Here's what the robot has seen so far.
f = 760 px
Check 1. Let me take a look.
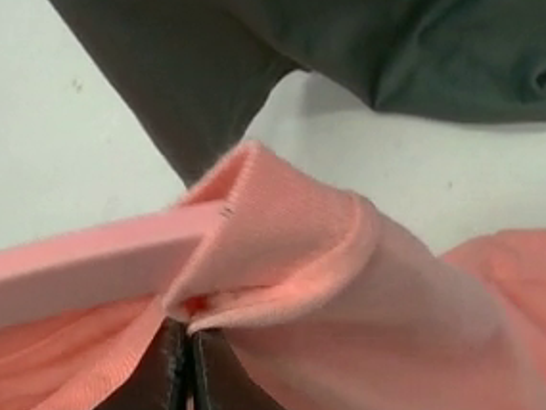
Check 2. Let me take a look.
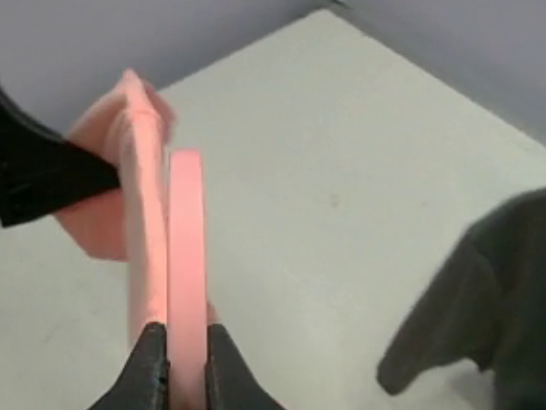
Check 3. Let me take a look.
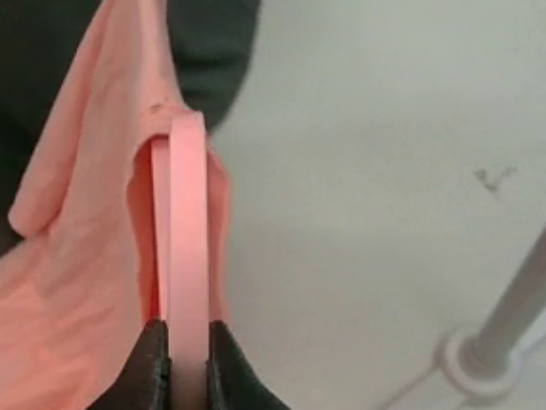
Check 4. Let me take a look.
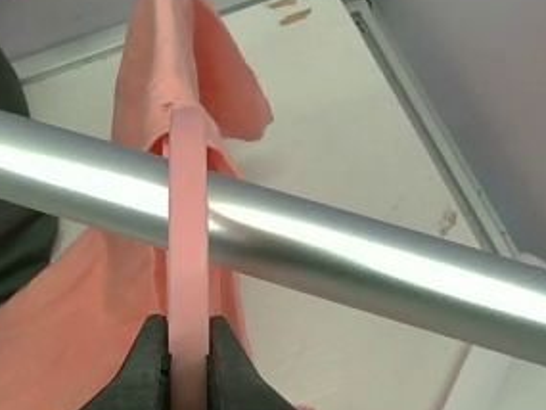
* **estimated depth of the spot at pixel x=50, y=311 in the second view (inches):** 30.1
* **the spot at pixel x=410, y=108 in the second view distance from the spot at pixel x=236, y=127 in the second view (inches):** 8.5
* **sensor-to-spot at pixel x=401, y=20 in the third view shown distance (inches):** 29.3
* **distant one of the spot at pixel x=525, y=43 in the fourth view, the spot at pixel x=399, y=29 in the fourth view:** spot at pixel x=399, y=29 in the fourth view
